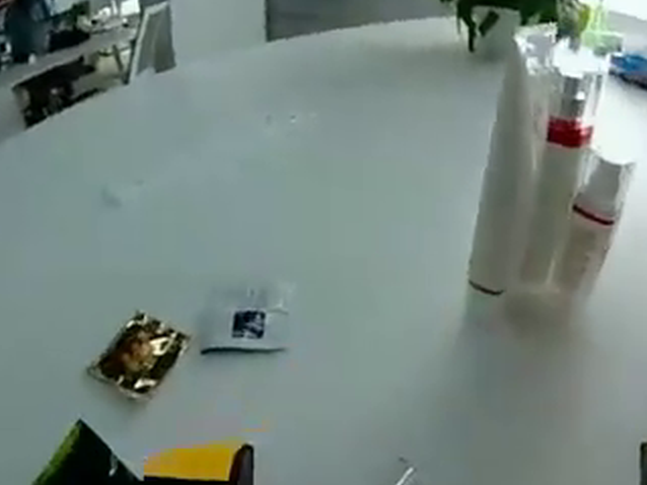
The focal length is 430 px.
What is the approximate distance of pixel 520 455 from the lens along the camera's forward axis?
18.9cm

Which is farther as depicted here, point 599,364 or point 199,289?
point 199,289

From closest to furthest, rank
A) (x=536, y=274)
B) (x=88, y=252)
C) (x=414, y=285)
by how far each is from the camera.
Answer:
(x=536, y=274)
(x=414, y=285)
(x=88, y=252)

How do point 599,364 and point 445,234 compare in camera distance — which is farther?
point 445,234

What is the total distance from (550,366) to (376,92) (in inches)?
21.90

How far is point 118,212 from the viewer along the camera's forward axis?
43.7cm

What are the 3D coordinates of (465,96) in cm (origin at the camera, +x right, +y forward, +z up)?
(22.4, 65.5, 24.5)

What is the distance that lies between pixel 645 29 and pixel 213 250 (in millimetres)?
2403

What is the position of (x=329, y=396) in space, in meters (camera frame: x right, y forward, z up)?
(0.000, 0.239, -0.088)

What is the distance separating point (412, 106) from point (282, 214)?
322 millimetres

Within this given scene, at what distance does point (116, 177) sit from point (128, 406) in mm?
349

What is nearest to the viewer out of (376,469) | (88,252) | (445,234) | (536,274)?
(376,469)

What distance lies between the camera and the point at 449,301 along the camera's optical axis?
28.9 cm

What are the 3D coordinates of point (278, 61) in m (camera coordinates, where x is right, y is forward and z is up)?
(-0.120, 0.919, 0.403)

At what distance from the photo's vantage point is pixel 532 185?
0.21m

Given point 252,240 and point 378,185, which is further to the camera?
point 378,185

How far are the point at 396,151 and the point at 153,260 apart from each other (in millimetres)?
293

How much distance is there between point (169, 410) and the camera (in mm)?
240

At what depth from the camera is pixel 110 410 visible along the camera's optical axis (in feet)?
0.79

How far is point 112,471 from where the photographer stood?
204mm

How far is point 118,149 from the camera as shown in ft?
1.93

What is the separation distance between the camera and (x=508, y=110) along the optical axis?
0.585 feet

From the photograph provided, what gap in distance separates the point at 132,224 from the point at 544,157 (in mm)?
378
